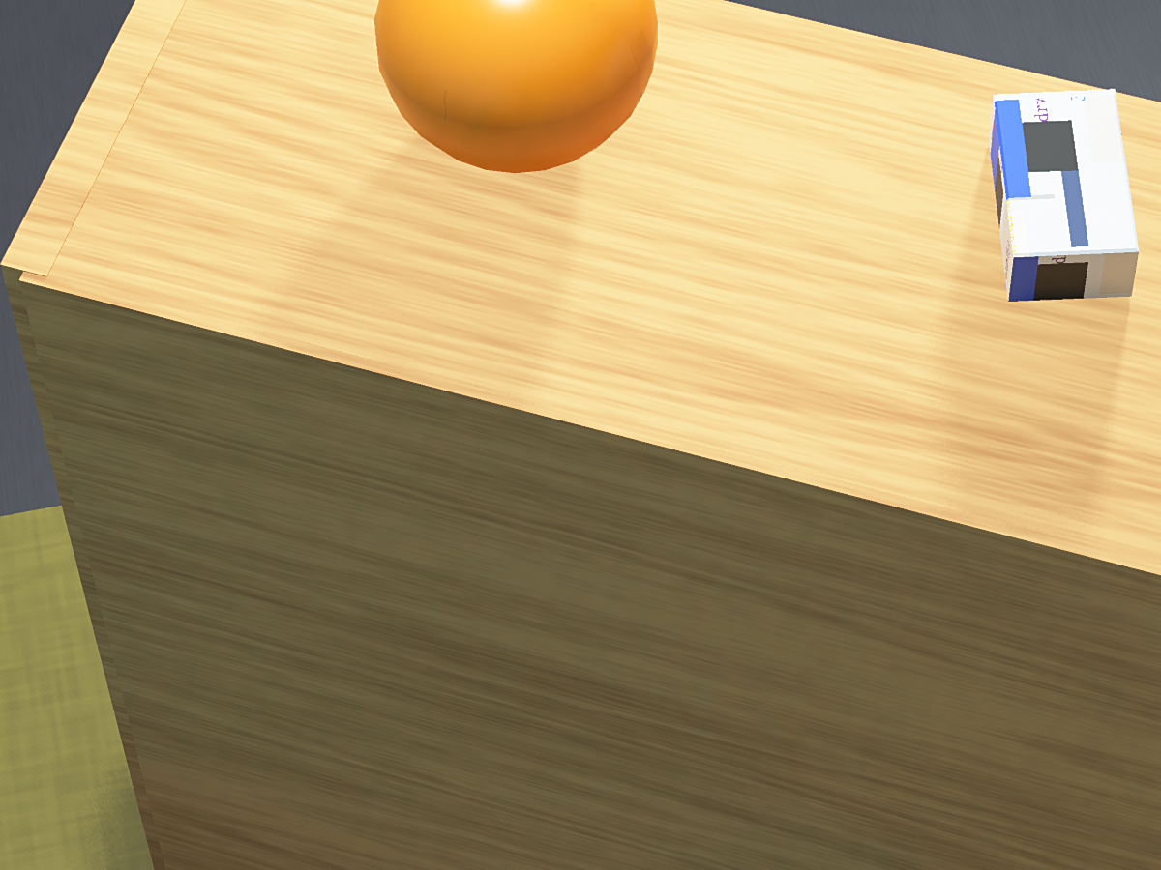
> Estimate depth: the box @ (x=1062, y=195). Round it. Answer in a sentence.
The range from the camera to the box @ (x=1062, y=195) is 111 cm.
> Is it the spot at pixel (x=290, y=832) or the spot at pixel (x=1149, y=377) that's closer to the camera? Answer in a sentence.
Of the spot at pixel (x=290, y=832) and the spot at pixel (x=1149, y=377), the camera is closer to the spot at pixel (x=1149, y=377).
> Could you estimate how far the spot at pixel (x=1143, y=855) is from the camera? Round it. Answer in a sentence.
The distance between the lens and the spot at pixel (x=1143, y=855) is 120 cm.
